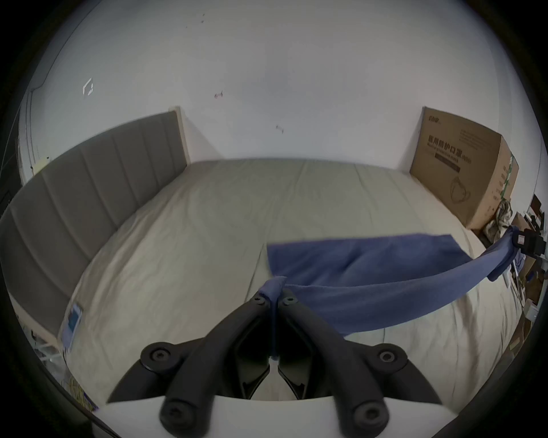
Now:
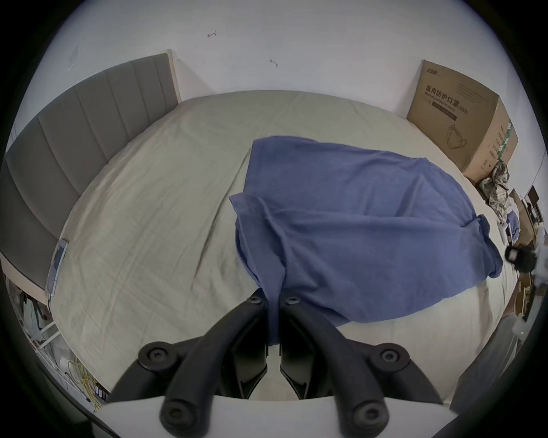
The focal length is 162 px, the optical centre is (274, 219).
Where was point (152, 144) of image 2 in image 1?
[161, 227]
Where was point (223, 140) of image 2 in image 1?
[231, 245]
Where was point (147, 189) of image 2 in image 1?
[161, 294]
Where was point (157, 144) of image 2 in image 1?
[166, 230]
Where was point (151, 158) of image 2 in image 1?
[161, 250]
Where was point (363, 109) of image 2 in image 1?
[368, 177]
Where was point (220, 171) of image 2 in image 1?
[230, 291]
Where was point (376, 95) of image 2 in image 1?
[379, 155]
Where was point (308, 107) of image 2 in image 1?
[314, 187]
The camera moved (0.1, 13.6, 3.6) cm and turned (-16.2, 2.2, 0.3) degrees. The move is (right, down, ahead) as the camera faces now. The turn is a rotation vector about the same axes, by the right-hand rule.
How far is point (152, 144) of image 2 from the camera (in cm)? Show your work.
In image 1: (161, 227)
Lens distortion: too large to triangulate
Estimated depth ≈ 35.5 cm
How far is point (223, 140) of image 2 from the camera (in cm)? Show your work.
In image 1: (231, 245)
Lens distortion: too large to triangulate
Estimated depth ≈ 32.9 cm
